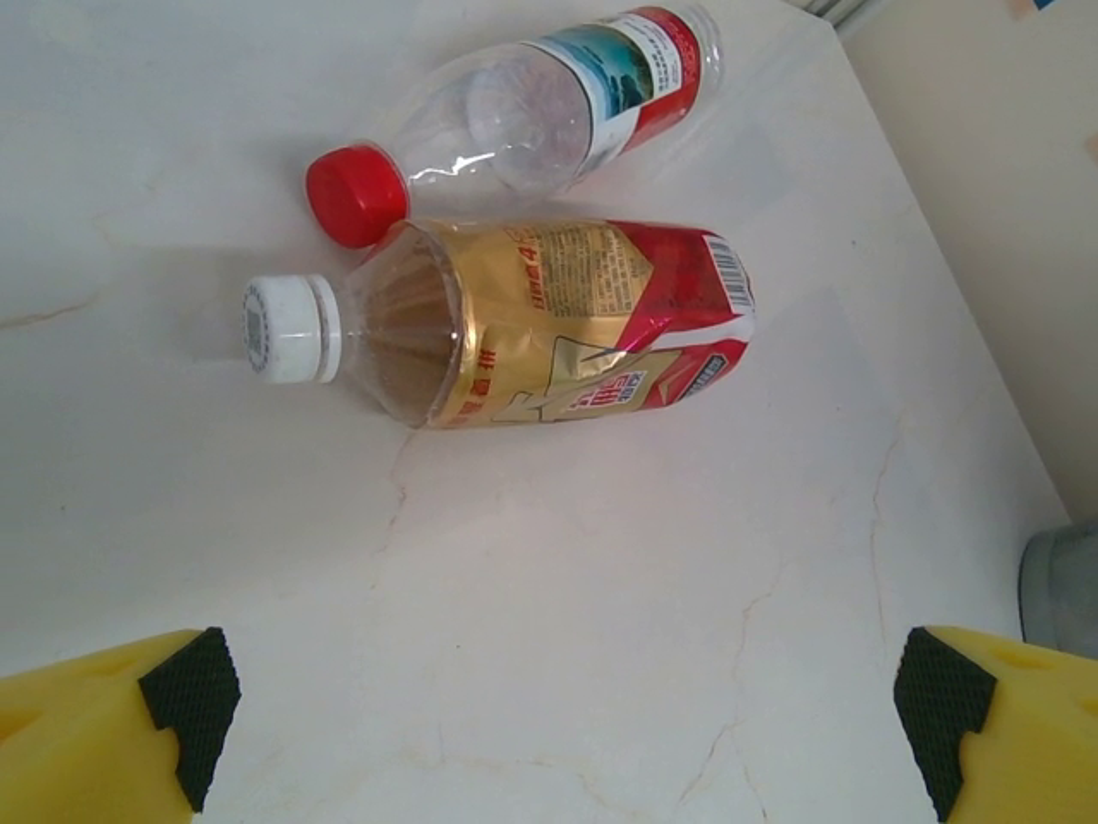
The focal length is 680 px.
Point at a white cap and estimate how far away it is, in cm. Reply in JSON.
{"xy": [292, 313], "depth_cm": 17.5}
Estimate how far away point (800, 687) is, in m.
0.30
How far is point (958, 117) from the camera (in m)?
0.60
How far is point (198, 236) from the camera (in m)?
0.22
